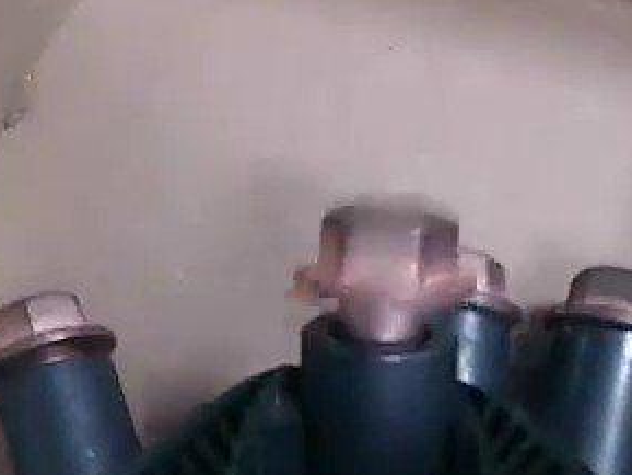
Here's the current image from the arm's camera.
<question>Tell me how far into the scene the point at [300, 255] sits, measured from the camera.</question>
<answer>169 millimeters</answer>
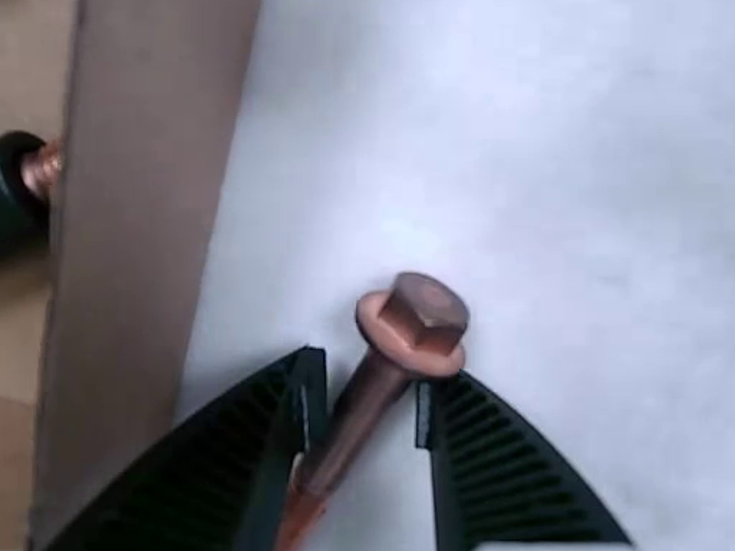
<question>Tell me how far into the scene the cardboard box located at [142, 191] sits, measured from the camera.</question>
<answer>94 millimeters</answer>
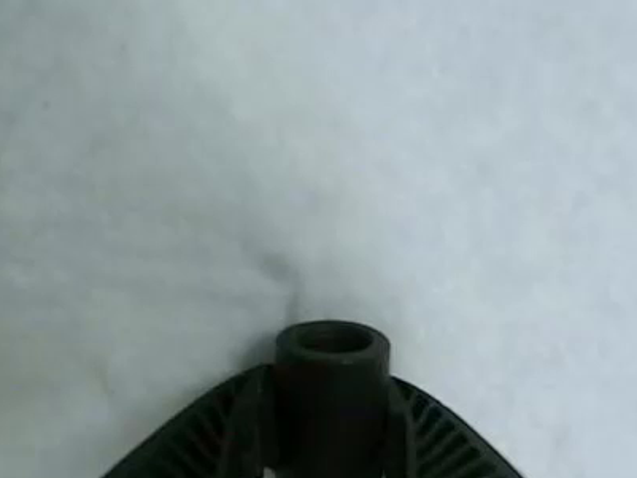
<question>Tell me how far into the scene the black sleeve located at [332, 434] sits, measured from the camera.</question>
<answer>123 millimeters</answer>
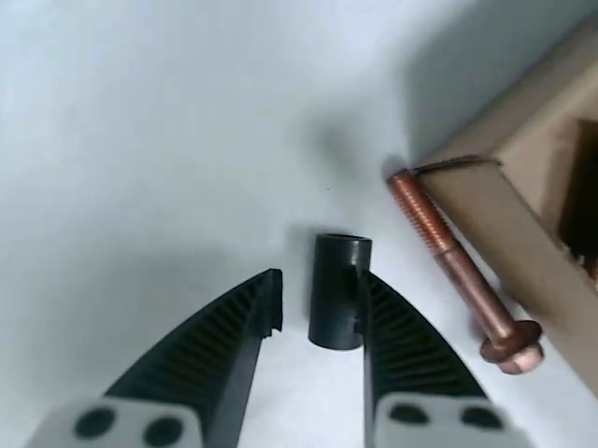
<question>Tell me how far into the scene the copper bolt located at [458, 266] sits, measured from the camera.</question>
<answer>134 millimeters</answer>
